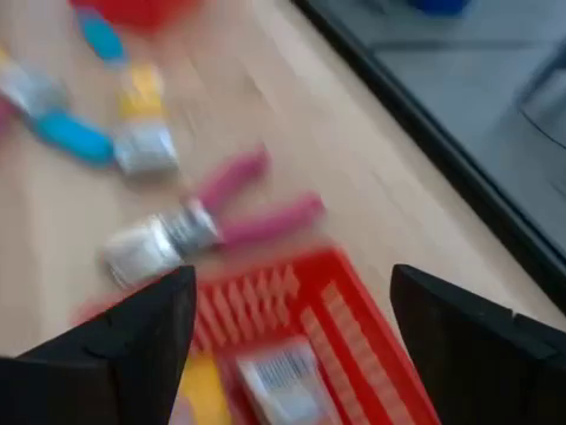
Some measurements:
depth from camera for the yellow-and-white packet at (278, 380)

approx. 16.4 cm

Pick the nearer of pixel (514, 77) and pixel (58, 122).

pixel (58, 122)

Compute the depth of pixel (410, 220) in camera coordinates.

approx. 28.0 cm

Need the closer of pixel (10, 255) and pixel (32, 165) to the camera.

pixel (10, 255)

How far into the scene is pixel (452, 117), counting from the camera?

approx. 196.5 cm

